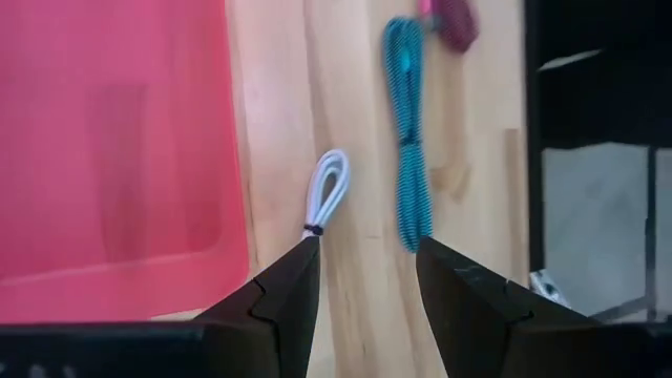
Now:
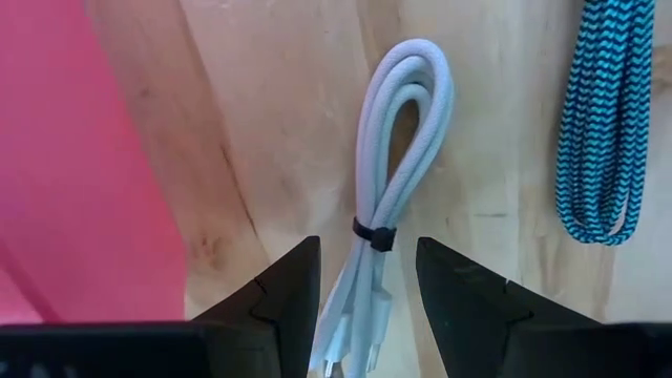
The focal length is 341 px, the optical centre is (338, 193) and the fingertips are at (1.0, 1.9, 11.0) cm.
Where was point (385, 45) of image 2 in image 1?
[323, 149]
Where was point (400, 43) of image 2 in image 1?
[330, 150]
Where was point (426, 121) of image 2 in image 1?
[339, 184]
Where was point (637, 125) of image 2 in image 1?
[423, 198]
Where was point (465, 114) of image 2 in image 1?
[355, 185]
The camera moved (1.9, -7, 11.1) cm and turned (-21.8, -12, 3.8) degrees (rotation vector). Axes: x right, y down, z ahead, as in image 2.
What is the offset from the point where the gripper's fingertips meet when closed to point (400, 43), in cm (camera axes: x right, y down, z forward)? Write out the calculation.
Same point in image 1: (330, 150)
Lens distortion: too large to triangulate
Depth ≈ 9.1 cm
Right of the camera = (x − centre x) × depth / focal length = (400 − 338) × 9.1 / 341 = 1.7 cm
Down from the camera = (y − centre y) × depth / focal length = (43 − 193) × 9.1 / 341 = -4.0 cm
Offset = (right, down, depth) − fingertips = (1.7, -4.0, 9.1) − (1.0, 1.9, 11.0) = (0.7, -5.9, -1.9) cm
Between the fingers? no
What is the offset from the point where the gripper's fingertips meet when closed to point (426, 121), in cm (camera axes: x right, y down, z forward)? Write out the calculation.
Same point in image 1: (339, 184)
Lens distortion: small
Corrected for the turn = (339, 184) rotated by (21.8, 12, -3.8) degrees = (410, 41)
Parallax in y = 41 − 121 = -80 px
Pixels from centre = 41 − 193 = -152 px
Depth = (focal length × move down − pixels from centre × move ahead) / parallax = (341 × (-7) − (-152) × 11.1) / (-80) = (-2387 − (-1687.2)) / (-80) = -699.8 / (-80) = 8.7 cm
Right of the camera = (x − centre x) × depth / focal length = (426 − 338) × 8.7 / 341 = 2.2 cm
Down from the camera = (y − centre y) × depth / focal length = (121 − 193) × 8.7 / 341 = -1.8 cm
Offset = (right, down, depth) − fingertips = (2.2, -1.8, 8.7) − (1.0, 1.9, 11.0) = (1.2, -3.7, -2.3) cm
Between the fingers? no
